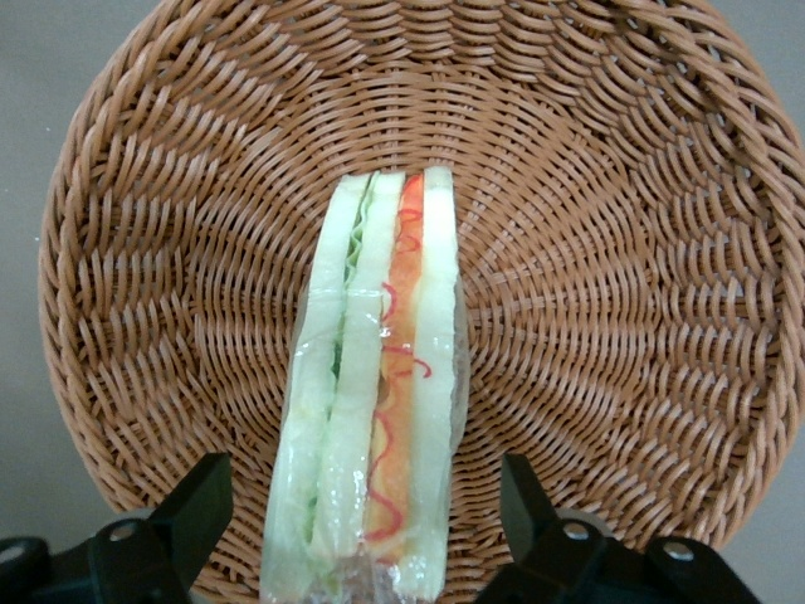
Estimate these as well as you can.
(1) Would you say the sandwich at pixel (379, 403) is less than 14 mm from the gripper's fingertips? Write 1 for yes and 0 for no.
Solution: 0
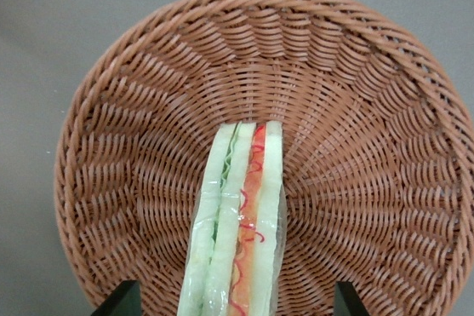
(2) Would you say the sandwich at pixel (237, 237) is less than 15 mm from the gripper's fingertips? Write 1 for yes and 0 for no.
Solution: 0
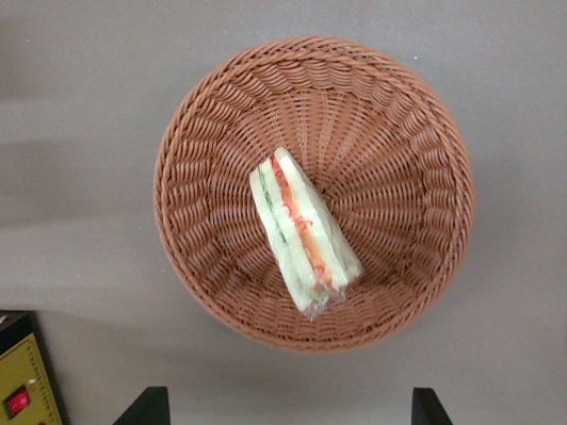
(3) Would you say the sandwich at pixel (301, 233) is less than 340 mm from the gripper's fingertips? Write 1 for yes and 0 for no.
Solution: 1
